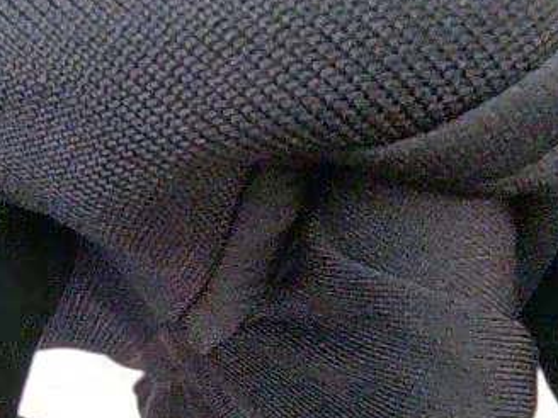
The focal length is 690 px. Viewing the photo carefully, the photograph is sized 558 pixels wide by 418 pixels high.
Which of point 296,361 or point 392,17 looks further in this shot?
point 296,361

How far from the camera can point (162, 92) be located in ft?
0.203

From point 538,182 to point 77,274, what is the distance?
0.064 metres

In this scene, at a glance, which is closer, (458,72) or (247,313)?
(458,72)

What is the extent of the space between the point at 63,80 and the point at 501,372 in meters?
0.054

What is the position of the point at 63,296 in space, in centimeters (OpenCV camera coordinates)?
(-3.2, 1.3, 10.0)

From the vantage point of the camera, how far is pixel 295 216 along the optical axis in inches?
3.21

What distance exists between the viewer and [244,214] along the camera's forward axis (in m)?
0.078

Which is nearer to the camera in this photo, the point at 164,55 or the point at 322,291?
the point at 164,55

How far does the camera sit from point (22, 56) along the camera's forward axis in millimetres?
63

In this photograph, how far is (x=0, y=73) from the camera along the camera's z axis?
64 mm

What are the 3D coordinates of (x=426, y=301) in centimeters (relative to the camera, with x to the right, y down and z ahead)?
(1.6, 1.0, 7.6)

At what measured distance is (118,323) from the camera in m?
0.107

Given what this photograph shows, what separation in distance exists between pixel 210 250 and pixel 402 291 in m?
0.023

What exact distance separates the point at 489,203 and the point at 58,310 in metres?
0.064

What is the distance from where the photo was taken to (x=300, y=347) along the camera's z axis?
8.9 cm

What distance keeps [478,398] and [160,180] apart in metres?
0.041

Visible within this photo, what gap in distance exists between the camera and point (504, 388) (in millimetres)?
74

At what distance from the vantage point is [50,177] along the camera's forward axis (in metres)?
0.070

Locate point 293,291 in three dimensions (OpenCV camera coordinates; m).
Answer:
(0.002, 0.011, 0.088)

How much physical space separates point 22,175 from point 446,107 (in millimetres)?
43
